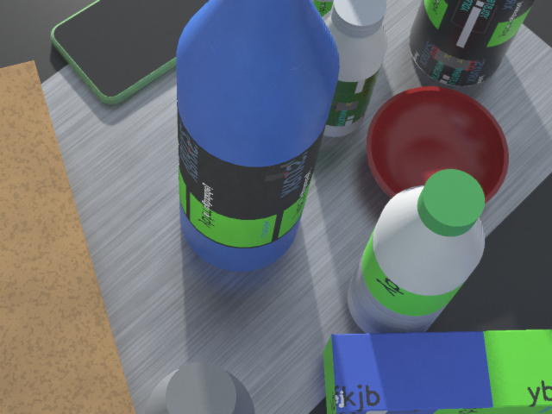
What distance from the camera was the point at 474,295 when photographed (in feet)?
2.039

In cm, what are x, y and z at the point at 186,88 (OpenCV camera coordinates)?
(-4.0, -5.4, 44.8)

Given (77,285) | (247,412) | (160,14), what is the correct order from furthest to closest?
(160,14) → (77,285) → (247,412)

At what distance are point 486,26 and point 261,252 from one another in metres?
0.196

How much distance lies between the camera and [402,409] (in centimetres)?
54.8

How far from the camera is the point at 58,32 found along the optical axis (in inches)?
26.09

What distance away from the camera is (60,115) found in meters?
0.647

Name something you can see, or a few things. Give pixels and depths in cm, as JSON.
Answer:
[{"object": "bowl", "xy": [435, 141], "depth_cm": 65.8}]

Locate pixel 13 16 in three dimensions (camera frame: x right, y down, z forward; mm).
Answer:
(-179, -130, 675)

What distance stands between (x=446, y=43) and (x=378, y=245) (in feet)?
0.603

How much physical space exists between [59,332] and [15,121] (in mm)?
128

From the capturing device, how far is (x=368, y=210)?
63.8 centimetres

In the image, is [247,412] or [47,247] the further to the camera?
[47,247]

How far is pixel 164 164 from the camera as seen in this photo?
2.098 feet

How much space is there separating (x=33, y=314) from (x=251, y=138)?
0.161m

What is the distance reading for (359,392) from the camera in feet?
1.804

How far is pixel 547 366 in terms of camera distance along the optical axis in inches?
22.22

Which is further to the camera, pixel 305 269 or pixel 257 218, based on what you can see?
pixel 305 269
